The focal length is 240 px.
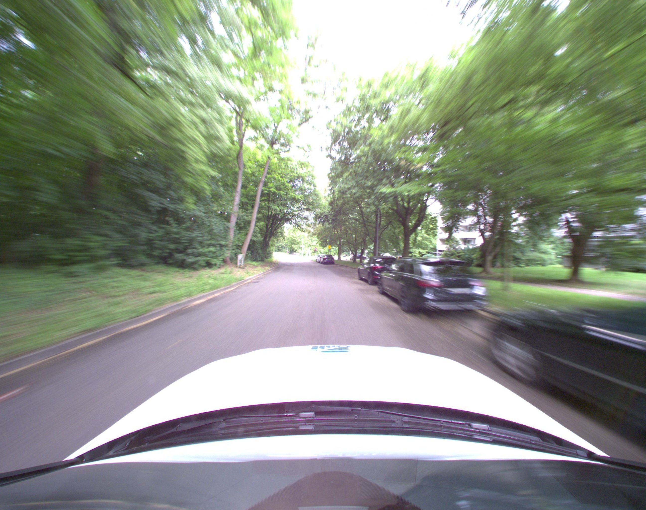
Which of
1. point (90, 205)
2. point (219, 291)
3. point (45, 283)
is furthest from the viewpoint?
point (219, 291)

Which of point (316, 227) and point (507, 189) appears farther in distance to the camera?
point (316, 227)

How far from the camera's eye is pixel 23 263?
754 centimetres

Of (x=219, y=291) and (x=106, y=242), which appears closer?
(x=106, y=242)

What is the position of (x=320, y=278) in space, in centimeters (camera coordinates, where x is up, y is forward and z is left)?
(-162, 1596, 46)

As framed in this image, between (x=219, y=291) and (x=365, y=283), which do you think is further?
(x=365, y=283)

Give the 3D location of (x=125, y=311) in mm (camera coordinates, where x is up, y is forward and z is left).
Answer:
(-1291, 5459, 4563)

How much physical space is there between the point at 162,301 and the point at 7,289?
9.21 ft

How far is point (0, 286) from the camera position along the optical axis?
5.20 meters

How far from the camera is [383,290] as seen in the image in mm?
9189

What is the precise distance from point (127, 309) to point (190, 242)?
27.0 feet

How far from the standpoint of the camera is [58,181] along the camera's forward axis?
687 centimetres

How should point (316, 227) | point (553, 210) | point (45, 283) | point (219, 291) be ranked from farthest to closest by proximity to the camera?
point (316, 227), point (553, 210), point (219, 291), point (45, 283)

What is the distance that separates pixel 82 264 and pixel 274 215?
26.9 m

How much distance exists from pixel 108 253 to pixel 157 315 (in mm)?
3581

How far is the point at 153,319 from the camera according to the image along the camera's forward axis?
232 inches

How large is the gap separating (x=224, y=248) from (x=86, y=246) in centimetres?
982

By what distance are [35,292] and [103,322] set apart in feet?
7.53

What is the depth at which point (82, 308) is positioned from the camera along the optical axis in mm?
5354

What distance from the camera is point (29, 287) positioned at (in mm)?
5464

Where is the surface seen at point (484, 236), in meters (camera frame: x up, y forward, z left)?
(1.43, 20.22, -13.09)

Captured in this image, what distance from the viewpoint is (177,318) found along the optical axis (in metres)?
5.96

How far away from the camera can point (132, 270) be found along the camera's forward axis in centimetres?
1123
